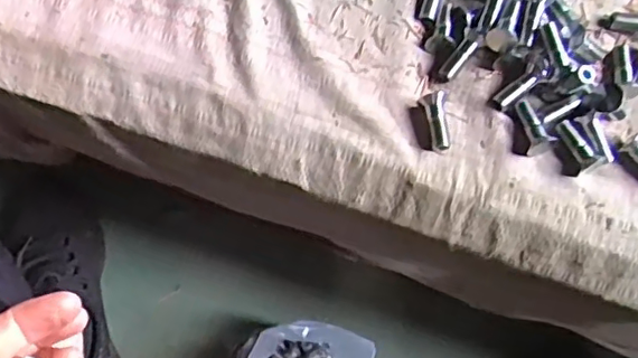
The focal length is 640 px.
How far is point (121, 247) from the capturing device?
66.2 centimetres

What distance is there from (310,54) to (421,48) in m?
0.07

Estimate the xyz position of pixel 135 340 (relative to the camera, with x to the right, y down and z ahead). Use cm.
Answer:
(-18.9, 16.7, 65.6)

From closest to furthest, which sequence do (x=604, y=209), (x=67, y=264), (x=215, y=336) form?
(x=604, y=209), (x=67, y=264), (x=215, y=336)

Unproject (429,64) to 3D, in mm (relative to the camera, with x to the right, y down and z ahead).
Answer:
(73, -76, 423)

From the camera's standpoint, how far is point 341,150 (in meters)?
0.40

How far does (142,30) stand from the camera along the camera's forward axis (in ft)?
1.35

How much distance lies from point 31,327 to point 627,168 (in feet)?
1.18

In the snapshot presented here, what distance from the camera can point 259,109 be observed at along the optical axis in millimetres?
396

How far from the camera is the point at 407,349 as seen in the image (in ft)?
2.15

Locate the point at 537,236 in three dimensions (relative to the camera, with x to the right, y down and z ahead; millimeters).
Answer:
(139, 37, 404)

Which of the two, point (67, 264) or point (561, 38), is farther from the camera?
point (67, 264)

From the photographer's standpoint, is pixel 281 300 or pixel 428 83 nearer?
pixel 428 83

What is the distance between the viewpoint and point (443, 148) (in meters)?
0.40

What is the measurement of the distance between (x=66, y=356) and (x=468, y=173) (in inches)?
9.92

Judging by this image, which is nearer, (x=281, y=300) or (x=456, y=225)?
(x=456, y=225)

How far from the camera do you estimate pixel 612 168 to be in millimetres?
411

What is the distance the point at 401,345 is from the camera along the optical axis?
65.8 cm

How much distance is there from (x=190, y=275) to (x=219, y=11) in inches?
13.42

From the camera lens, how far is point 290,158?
40.1 cm

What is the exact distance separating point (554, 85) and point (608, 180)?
0.07 m

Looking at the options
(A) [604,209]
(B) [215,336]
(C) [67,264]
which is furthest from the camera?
(B) [215,336]

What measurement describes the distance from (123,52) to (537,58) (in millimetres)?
265
